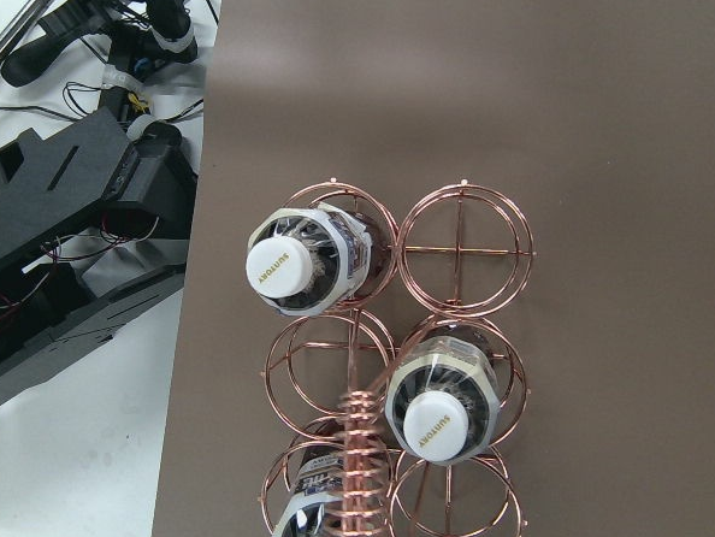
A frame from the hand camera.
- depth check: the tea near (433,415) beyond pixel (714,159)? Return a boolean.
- False
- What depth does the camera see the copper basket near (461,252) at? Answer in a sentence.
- Measured from the camera, the copper basket near (461,252) is 47.4cm away.
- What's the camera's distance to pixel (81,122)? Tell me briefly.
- From the viewpoint of this photo, pixel (81,122) is 51.7cm away.
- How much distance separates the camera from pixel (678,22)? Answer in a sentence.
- Relative to the camera, pixel (678,22) sits at a depth of 44.9cm.
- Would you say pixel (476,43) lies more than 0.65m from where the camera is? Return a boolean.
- False
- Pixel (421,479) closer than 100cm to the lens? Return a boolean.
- True
